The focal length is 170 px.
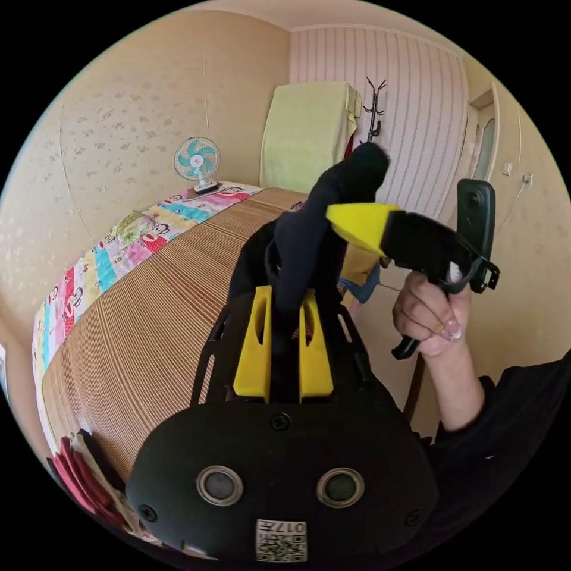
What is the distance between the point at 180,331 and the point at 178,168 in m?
1.292

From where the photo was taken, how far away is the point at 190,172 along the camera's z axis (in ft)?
3.210

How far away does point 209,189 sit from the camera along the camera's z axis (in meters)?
1.120

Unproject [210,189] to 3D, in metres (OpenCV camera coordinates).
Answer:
(-0.635, -0.824, 1.126)

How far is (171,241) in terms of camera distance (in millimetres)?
675

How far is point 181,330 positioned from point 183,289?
152mm

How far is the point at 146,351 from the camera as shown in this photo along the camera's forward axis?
34.0 centimetres

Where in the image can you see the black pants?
[309,238]

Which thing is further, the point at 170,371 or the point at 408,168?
the point at 408,168

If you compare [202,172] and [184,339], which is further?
[202,172]

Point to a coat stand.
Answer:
(375, 110)

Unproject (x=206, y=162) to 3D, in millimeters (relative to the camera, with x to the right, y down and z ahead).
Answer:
(-632, -989, 973)

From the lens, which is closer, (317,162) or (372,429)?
(372,429)

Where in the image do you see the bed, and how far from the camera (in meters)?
[148, 309], 0.425 meters

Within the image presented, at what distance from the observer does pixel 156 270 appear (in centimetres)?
53.8

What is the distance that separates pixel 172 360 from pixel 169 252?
0.494 m

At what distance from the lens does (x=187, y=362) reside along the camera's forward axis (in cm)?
34.1

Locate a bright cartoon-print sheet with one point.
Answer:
(119, 250)

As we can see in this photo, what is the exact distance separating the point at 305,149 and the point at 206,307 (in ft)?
6.116

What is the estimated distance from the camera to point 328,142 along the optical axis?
4.160 feet

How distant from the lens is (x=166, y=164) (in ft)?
3.005
